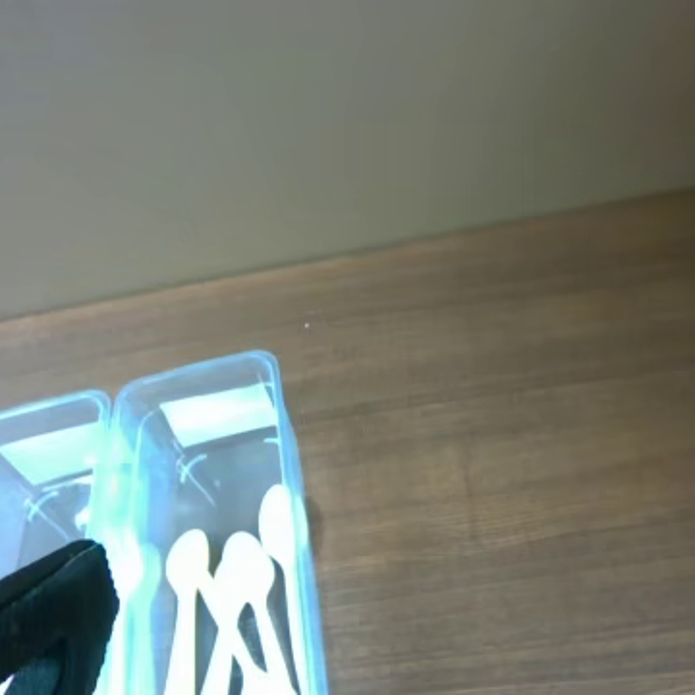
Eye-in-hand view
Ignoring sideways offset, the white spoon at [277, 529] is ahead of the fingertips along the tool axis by 321 mm.
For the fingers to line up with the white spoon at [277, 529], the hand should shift 113 mm left.
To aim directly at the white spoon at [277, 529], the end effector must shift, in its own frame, down.
